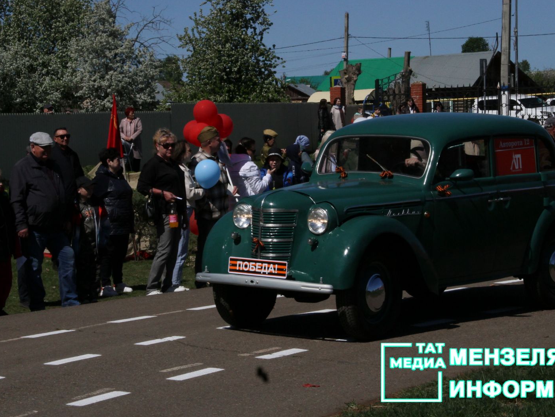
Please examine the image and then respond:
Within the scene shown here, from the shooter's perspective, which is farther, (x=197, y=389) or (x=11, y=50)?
(x=11, y=50)

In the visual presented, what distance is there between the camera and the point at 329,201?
786 cm

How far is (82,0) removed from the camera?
5731 cm

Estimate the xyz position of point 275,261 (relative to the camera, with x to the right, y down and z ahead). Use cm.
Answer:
(-2, 44, 783)

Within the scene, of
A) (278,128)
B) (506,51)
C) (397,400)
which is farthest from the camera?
(278,128)

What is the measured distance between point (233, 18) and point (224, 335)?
1259 inches

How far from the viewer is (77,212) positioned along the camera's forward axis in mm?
10969

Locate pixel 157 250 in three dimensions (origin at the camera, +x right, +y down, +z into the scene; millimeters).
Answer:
(-1482, 516, 11611)

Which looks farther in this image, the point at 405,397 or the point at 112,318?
the point at 112,318

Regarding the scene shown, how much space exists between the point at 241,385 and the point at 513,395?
5.94 ft

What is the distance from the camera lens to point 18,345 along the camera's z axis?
27.0ft

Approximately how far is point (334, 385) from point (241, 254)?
77.4 inches

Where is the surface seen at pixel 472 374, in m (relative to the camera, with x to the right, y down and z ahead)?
(1.33, 1.14, 6.50)

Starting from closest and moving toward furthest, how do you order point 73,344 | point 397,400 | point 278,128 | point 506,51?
point 397,400
point 73,344
point 506,51
point 278,128

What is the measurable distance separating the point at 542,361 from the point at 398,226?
166cm

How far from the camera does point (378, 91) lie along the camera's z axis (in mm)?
28179

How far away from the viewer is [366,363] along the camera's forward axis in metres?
7.12

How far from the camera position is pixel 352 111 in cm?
3686

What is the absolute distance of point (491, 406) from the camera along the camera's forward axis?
5769 millimetres

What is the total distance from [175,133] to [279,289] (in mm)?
25641

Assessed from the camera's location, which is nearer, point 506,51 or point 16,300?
point 16,300

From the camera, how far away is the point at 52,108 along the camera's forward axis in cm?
3117

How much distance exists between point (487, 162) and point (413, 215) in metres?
1.26
